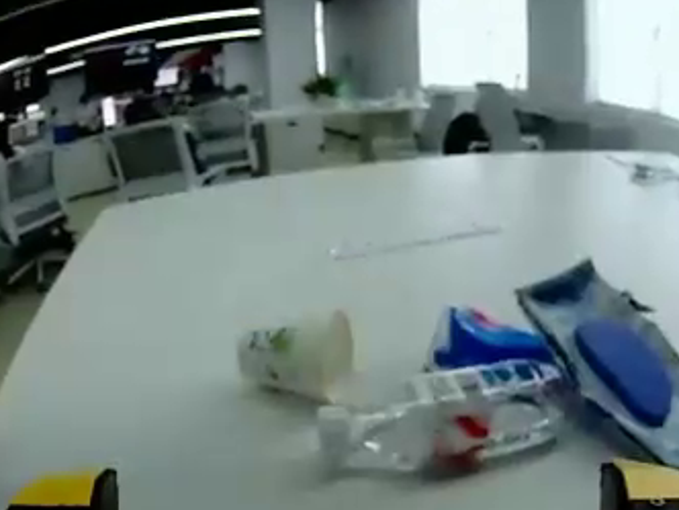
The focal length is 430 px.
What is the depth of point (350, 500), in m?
0.263
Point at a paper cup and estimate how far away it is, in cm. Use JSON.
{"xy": [305, 357], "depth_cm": 32.6}
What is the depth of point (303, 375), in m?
0.328
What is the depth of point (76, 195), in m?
4.341
